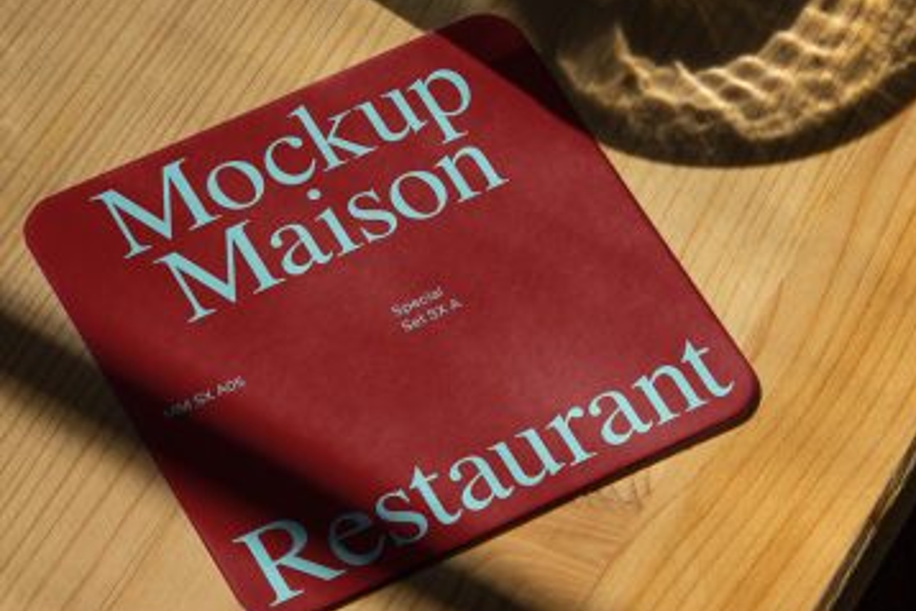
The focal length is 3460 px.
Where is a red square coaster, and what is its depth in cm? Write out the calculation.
Location: (387, 315)
Edge pixels: (80, 331), (710, 310)
Size in the image = √((710 − 80)² + (331 − 310)²) = 630 px
True size ≈ 10.6 cm
Depth = focal length × true size ÷ size in the image = 3460 × 10.6 ÷ 630 = 58.2 cm
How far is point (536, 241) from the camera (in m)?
0.59
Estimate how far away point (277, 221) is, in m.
0.59
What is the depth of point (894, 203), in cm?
60.1
